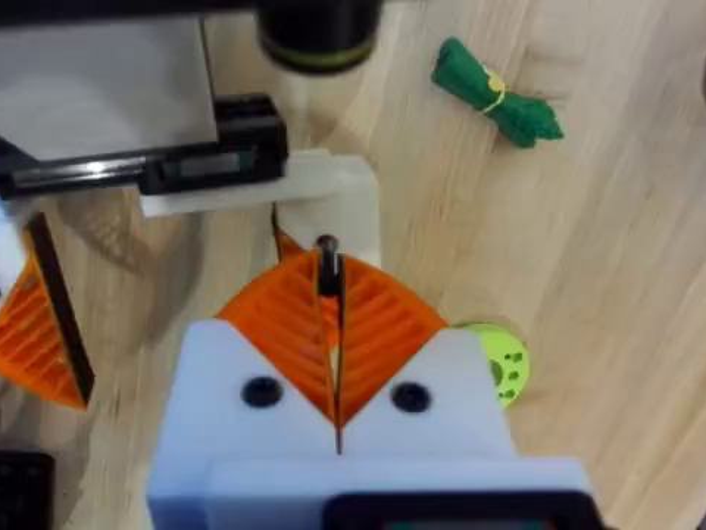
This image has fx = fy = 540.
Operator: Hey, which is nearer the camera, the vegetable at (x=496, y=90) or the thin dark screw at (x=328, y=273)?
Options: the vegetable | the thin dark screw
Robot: the thin dark screw
